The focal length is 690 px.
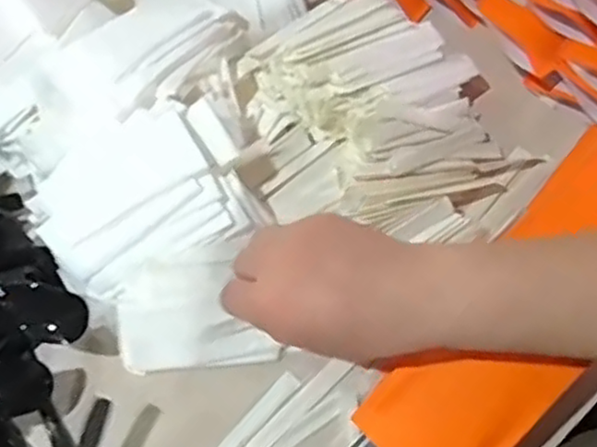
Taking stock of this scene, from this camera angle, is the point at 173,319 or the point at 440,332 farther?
the point at 173,319

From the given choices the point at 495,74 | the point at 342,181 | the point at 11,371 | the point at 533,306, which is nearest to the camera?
the point at 533,306

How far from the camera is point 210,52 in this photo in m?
0.484

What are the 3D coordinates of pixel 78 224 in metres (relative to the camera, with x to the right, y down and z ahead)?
(-0.138, 0.001, 0.444)

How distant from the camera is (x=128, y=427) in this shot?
1.442 feet

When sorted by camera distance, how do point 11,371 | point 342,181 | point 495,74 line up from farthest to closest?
point 495,74, point 342,181, point 11,371

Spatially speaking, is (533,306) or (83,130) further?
(83,130)

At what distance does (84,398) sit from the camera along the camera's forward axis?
442mm

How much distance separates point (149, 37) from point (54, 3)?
0.065m

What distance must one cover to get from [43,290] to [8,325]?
0.028m

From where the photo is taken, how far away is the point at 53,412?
436 mm

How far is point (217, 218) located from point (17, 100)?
0.147 m

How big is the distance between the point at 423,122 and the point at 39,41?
268 millimetres

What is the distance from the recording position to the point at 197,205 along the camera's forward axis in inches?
17.25

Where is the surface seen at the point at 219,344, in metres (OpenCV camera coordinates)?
(-0.051, 0.078, 0.447)

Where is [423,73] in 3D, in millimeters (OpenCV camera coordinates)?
(90, -109, 499)

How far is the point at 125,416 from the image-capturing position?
0.440 meters

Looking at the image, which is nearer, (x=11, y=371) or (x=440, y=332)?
(x=440, y=332)

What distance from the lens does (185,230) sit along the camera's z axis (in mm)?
440

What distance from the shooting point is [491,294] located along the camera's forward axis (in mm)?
342

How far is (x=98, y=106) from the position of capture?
44.9 centimetres

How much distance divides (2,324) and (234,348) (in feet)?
0.455

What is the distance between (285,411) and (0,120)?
0.854 feet
